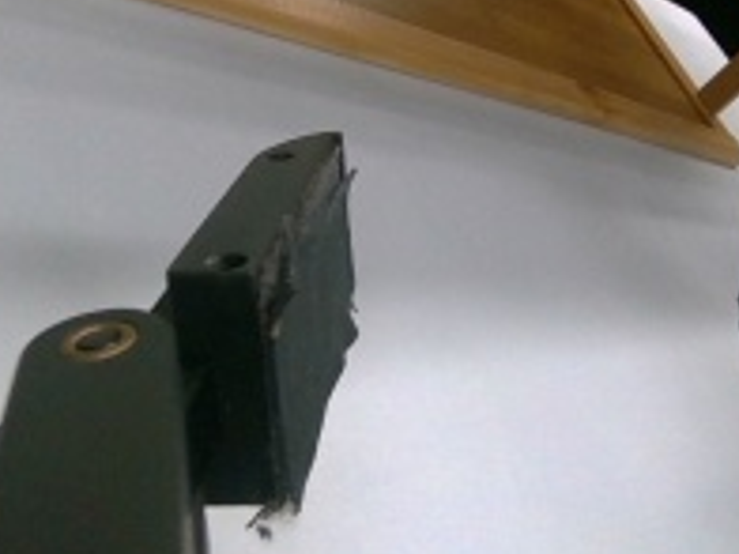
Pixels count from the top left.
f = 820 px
<question>Please report the distance between the lens and point (x=446, y=521). Answer in cm.</question>
<answer>About 20 centimeters.</answer>
<question>Please report the distance between the lens and point (x=160, y=88). Answer in cm.</question>
<answer>About 24 centimeters.</answer>
<question>Please report the distance between the lens and point (x=5, y=367). Answer in cm.</question>
<answer>About 17 centimeters.</answer>
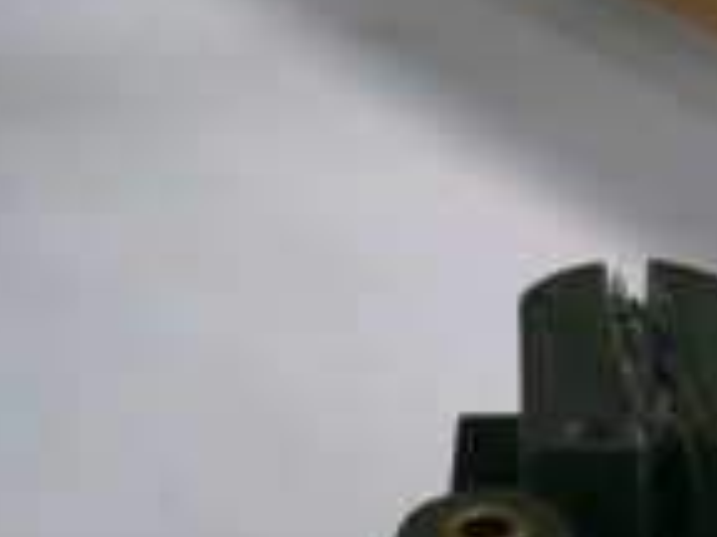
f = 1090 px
<question>Please report the distance between the lens and point (x=181, y=410). Answer in cm.</question>
<answer>About 23 centimeters.</answer>
<question>Please report the distance between the lens and point (x=709, y=519). Answer in cm.</question>
<answer>About 8 centimeters.</answer>
<question>Please report the distance between the lens and point (x=32, y=454). Answer in cm.</question>
<answer>About 22 centimeters.</answer>
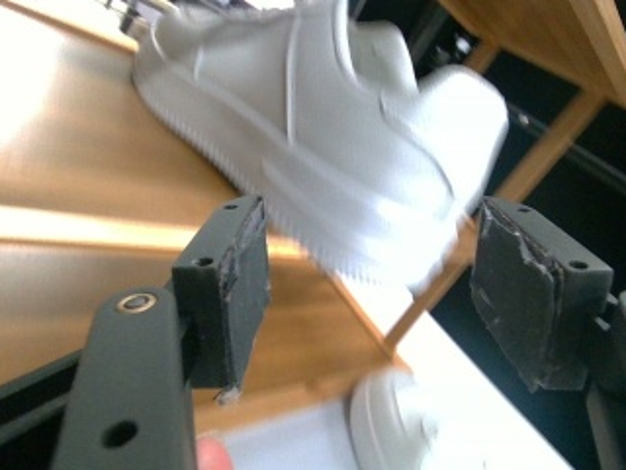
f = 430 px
<question>Please report the distance between the lens and point (x=184, y=279). Answer in cm.</question>
<answer>About 8 centimeters.</answer>
<question>Please report the distance between the lens and point (x=259, y=427). Answer in cm.</question>
<answer>About 35 centimeters.</answer>
<question>Please report the distance between the lens and point (x=574, y=253). Answer in cm.</question>
<answer>About 8 centimeters.</answer>
